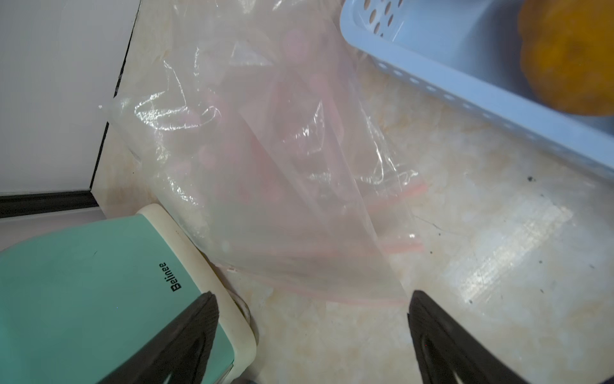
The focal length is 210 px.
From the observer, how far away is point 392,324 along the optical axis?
21.6 centimetres

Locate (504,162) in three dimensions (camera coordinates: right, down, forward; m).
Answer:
(0.155, -0.017, 0.170)

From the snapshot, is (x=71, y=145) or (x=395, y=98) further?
(x=71, y=145)

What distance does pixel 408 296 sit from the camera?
207 mm

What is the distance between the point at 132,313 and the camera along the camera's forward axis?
23.1cm

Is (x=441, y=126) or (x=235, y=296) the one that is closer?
(x=441, y=126)

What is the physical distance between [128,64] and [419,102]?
0.492 m

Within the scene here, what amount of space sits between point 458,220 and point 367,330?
0.139 meters

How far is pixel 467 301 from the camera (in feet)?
0.612

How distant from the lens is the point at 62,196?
0.477 meters

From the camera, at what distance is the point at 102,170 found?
0.456m

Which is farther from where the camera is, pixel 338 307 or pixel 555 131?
pixel 338 307

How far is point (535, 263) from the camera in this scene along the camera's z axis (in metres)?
0.166

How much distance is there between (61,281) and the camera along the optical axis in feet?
0.717

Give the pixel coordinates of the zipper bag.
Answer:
(266, 166)

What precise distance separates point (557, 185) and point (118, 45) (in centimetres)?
65.6

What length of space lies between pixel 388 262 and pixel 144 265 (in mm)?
296

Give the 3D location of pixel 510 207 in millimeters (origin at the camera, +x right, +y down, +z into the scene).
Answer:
(159, 17, 170)
